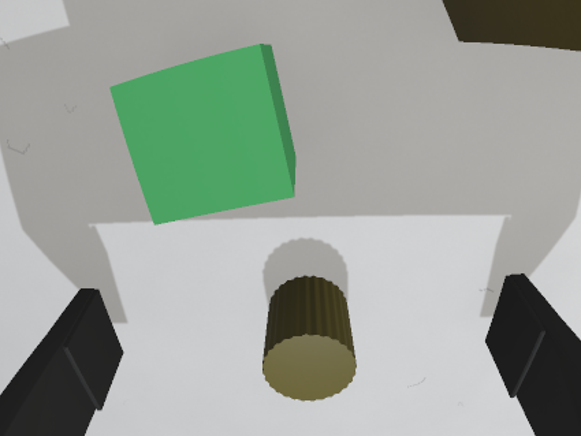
What's the camera-distance offset of the spot at 204,335 beyond the cap seen at 308,341? Report lengths in cm. Number only. 3.1
Say the depth of the spot at 457,279. Report lengths in cm. Number only. 10.8
The cap seen at 308,341 to the cube seen at 208,134, how far? Report lengths in cm. Number only. 4.8
I'd like to know the distance between the spot at 204,335 and the spot at 457,279. Report lengths in cm. Number only. 7.5
Report the depth value at the spot at 181,47. Report lengths in cm. Number only. 8.6
How far is the spot at 484,78 away from the spot at 159,387? Report lengths in cm. Number only. 13.4
For this image, is the cube seen at 208,134 less than 10 centimetres away from the camera? Write 1 for yes and 0 for no. 1
